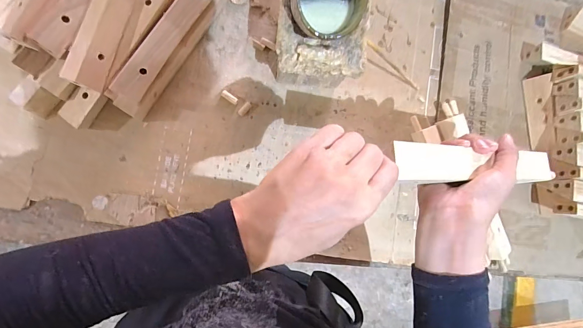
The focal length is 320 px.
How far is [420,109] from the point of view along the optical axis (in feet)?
1.870

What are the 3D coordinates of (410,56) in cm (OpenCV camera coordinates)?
(21.2, -19.1, 57.5)

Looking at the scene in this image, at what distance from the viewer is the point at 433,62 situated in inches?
22.79

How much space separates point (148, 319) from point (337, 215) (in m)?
0.289

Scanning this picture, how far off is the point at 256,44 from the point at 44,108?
1.069 ft

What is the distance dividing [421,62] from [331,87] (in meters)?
0.177

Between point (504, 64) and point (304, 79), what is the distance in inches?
15.03

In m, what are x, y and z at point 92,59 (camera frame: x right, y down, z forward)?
(-0.263, -0.139, 0.429)

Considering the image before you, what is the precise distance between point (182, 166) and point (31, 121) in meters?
0.222

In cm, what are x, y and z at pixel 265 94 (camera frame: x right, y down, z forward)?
(-4.2, -11.3, 53.0)

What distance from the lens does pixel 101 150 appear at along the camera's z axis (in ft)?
1.579

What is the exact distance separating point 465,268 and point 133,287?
265mm

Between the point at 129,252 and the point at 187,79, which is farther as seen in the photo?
the point at 187,79

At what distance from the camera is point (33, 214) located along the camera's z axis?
1.535 ft

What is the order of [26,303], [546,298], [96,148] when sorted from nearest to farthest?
[26,303] < [96,148] < [546,298]

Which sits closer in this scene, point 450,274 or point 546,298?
point 450,274

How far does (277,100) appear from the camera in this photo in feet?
1.749

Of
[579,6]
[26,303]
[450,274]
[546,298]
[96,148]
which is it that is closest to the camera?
[26,303]

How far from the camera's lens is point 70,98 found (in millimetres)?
461

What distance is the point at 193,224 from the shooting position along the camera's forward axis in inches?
8.99

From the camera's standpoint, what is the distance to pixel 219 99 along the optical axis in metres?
0.515

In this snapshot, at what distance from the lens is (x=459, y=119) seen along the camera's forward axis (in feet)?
1.788

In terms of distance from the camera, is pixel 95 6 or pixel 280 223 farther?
pixel 95 6
